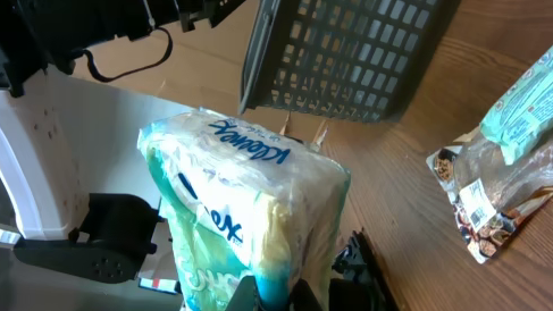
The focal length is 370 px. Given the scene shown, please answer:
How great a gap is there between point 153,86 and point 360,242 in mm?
585

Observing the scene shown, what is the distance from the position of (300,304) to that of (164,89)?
0.870 m

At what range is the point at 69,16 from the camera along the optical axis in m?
0.283

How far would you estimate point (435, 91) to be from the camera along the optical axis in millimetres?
574

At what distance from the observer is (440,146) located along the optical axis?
0.524 m

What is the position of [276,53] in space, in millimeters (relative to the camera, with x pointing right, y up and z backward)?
(1, 149, -543)

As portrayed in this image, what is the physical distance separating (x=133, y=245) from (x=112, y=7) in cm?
25.3

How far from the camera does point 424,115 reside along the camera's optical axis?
58.9 centimetres

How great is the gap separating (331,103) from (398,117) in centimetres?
14.3

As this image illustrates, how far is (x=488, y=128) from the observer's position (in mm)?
385

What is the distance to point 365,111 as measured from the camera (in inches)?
24.85

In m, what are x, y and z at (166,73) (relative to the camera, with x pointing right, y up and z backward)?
(-0.255, 0.191, -0.864)

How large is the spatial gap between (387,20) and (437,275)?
36.8cm

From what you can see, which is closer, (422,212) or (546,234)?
(546,234)

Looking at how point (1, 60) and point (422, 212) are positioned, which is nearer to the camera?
point (1, 60)

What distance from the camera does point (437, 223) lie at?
1.600 ft

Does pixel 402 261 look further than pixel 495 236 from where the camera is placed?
Yes

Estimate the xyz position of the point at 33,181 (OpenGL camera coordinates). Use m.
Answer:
(-0.240, -0.025, -0.368)

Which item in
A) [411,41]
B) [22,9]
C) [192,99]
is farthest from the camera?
[192,99]

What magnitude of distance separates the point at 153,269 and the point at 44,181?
0.155 metres

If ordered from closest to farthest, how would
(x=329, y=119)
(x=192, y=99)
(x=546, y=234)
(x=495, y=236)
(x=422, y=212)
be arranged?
(x=546, y=234) → (x=495, y=236) → (x=422, y=212) → (x=192, y=99) → (x=329, y=119)

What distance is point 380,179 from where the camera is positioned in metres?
0.673

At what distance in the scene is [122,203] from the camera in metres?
0.446
